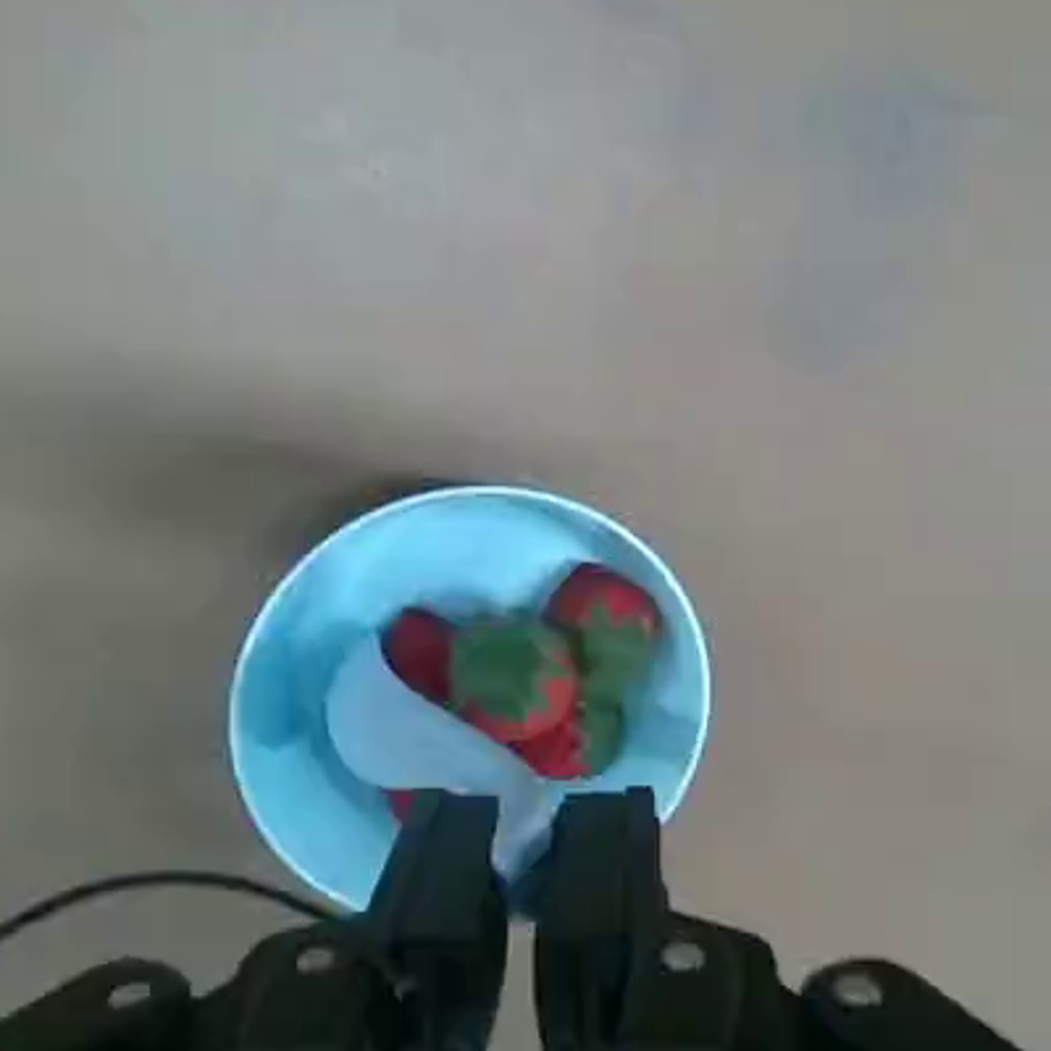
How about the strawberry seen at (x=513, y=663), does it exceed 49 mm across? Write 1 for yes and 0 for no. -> 0
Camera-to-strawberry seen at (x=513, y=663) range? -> 259 mm, roughly.
